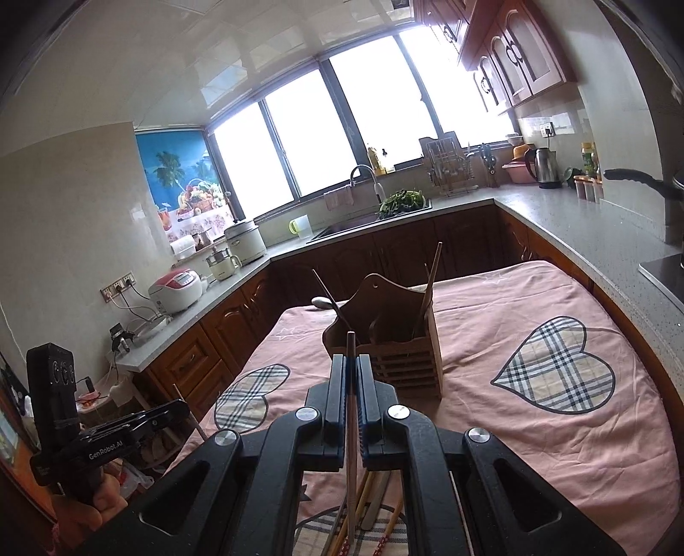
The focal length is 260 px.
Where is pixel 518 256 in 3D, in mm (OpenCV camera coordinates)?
(750, -161, 975)

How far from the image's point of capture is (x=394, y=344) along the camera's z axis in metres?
0.326

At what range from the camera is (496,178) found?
1418mm

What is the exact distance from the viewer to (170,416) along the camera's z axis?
17.2cm

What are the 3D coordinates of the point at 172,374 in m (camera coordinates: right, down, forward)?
(-0.760, 0.351, 0.920)

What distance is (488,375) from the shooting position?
346 millimetres

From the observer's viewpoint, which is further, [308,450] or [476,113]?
[476,113]

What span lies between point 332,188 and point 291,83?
3.615 feet

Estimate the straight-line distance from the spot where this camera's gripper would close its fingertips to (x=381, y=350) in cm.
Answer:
21.3

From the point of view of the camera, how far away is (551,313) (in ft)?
1.241

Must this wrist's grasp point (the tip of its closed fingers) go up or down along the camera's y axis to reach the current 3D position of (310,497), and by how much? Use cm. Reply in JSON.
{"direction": "down", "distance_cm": 22.4}

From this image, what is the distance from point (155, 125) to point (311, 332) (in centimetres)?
233.0

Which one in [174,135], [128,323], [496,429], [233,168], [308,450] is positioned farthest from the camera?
[233,168]

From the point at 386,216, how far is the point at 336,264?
426mm

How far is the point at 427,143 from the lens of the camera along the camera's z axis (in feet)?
4.826

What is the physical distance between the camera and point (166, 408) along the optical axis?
0.572ft

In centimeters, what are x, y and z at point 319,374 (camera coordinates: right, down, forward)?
(-5.5, 15.7, 49.8)

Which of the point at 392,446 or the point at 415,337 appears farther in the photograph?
the point at 415,337

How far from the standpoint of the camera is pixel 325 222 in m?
2.050

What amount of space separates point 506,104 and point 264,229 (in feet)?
7.021

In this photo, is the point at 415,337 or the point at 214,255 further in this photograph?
the point at 214,255

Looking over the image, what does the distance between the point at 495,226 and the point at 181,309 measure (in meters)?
1.749

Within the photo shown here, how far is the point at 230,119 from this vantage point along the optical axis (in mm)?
1993

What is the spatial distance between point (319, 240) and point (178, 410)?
1453 millimetres

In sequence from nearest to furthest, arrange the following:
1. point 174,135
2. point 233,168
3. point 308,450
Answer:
point 308,450 < point 174,135 < point 233,168

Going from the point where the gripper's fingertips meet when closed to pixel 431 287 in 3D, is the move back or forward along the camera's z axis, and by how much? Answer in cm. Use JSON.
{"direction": "forward", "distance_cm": 18.7}

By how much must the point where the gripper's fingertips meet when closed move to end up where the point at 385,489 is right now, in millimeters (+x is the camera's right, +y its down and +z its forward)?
(44, 195, 118)
